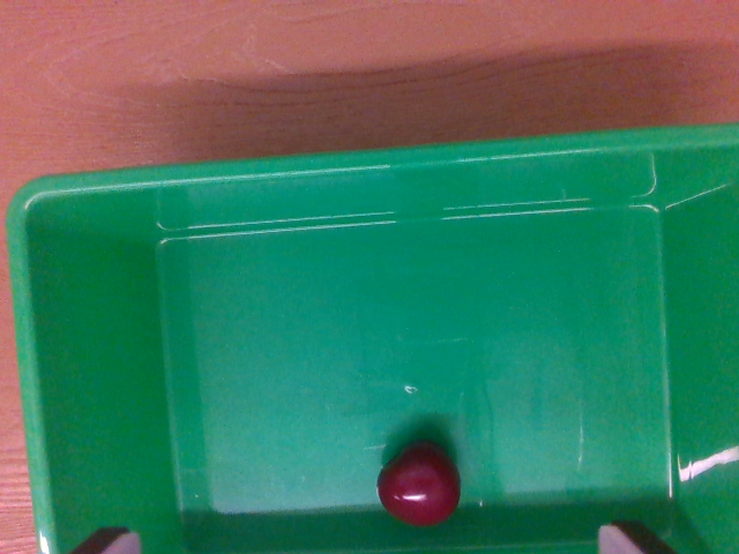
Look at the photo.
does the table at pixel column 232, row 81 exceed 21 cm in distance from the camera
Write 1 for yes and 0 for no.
1
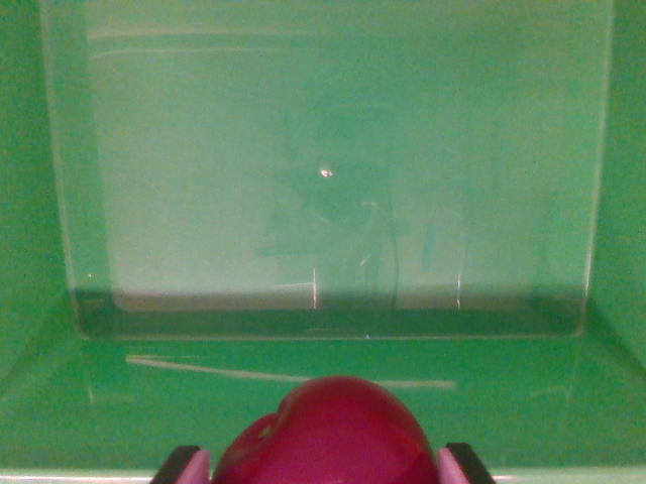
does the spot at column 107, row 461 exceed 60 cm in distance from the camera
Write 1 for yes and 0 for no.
0
